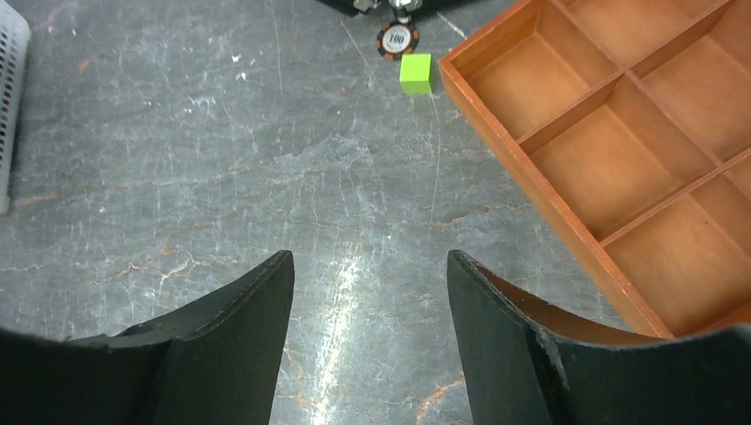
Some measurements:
Out of the wooden tray located at <598, 86> and the chip, the one positioned closer to the gripper's fingertips is the wooden tray.
Horizontally in the image, the wooden tray located at <598, 86> is, relative to the green cube located at <418, 61>, to the right.
